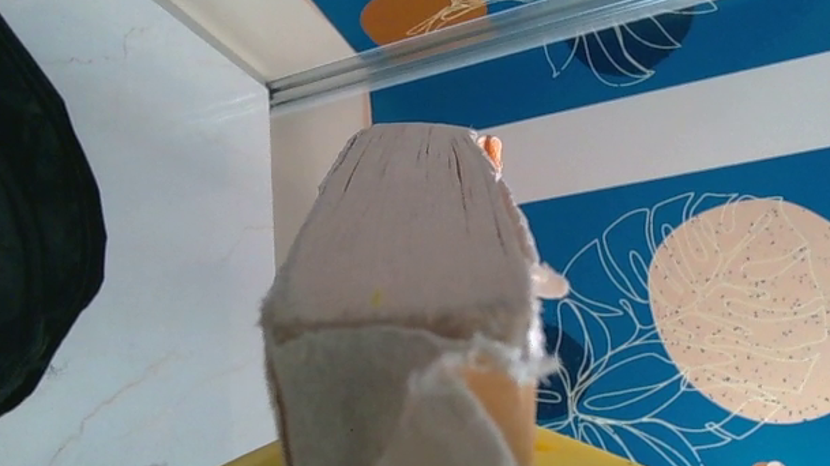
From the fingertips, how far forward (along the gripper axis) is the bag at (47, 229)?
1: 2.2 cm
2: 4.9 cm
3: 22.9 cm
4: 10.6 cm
3
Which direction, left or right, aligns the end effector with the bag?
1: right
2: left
2
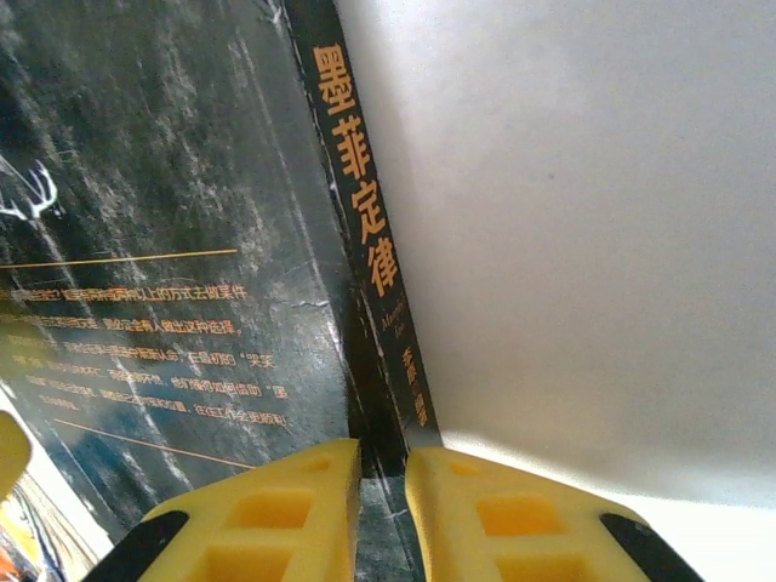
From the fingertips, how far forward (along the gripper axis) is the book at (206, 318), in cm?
1.0 cm.
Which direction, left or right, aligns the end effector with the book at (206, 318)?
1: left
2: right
1
